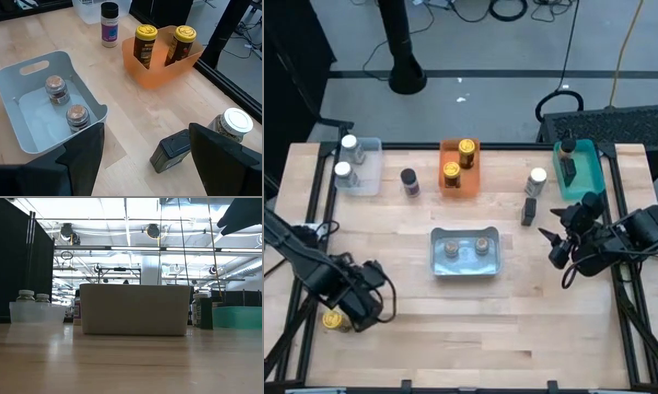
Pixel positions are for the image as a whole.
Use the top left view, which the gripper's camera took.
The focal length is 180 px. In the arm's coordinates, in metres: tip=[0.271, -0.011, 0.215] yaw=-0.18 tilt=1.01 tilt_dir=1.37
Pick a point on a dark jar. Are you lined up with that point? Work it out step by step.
Dark jar: pixel (173, 152)
Spot straight below the gripper: (132, 193)
Error right in the picture: about 0.056 m
Error up in the picture: about 0.042 m
Picture right, in the arm's axes = (cos(yaw), sin(yaw)) = (cos(-0.18), sin(-0.18)) = (0.984, -0.179)
Picture up, in the arm's axes = (-sin(yaw), cos(yaw)) = (0.179, 0.984)
Move = error right * picture right + error up * picture up = 0.056 * (0.984, -0.179) + 0.042 * (0.179, 0.984) = (0.063, 0.031) m
Target = tip + move = (0.271, -0.011) + (0.063, 0.031) = (0.334, 0.020) m
Length of the move = sqrt(0.063^2 + 0.031^2) = 0.070 m
Lined up (within 0.02 m)? 0.070 >= 0.02, so no
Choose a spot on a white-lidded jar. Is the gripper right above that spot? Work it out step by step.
White-lidded jar: pixel (232, 125)
Spot straight below the gripper: (132, 193)
Error right in the picture: about 0.148 m
Error up in the picture: about 0.077 m
Picture right, in the arm's axes = (cos(yaw), sin(yaw)) = (cos(-0.18), sin(-0.18)) = (0.984, -0.179)
Picture up, in the arm's axes = (-sin(yaw), cos(yaw)) = (0.179, 0.984)
Move = error right * picture right + error up * picture up = 0.148 * (0.984, -0.179) + 0.077 * (0.179, 0.984) = (0.159, 0.049) m
Target = tip + move = (0.271, -0.011) + (0.159, 0.049) = (0.430, 0.038) m
Length of the move = sqrt(0.159^2 + 0.049^2) = 0.166 m
Lined up (within 0.02 m)? 0.166 >= 0.02, so no
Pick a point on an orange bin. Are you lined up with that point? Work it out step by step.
Orange bin: pixel (159, 73)
Spot straight below the gripper: (132, 193)
Error right in the picture: about 0.059 m
Error up in the picture: about 0.230 m
Picture right, in the arm's axes = (cos(yaw), sin(yaw)) = (cos(-0.18), sin(-0.18)) = (0.984, -0.179)
Picture up, in the arm's axes = (-sin(yaw), cos(yaw)) = (0.179, 0.984)
Move = error right * picture right + error up * picture up = 0.059 * (0.984, -0.179) + 0.230 * (0.179, 0.984) = (0.099, 0.216) m
Target = tip + move = (0.271, -0.011) + (0.099, 0.216) = (0.370, 0.205) m
Length of the move = sqrt(0.099^2 + 0.216^2) = 0.238 m
Lined up (within 0.02 m)? 0.238 >= 0.02, so no
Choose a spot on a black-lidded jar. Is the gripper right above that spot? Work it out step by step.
Black-lidded jar: pixel (110, 21)
Spot straight below the gripper: (132, 193)
Error right in the picture: about -0.058 m
Error up in the picture: about 0.381 m
Picture right, in the arm's axes = (cos(yaw), sin(yaw)) = (cos(-0.18), sin(-0.18)) = (0.984, -0.179)
Picture up, in the arm's axes = (-sin(yaw), cos(yaw)) = (0.179, 0.984)
Move = error right * picture right + error up * picture up = -0.058 * (0.984, -0.179) + 0.381 * (0.179, 0.984) = (0.011, 0.385) m
Target = tip + move = (0.271, -0.011) + (0.011, 0.385) = (0.282, 0.374) m
Length of the move = sqrt(0.011^2 + 0.385^2) = 0.385 m
Lined up (within 0.02 m)? 0.385 >= 0.02, so no
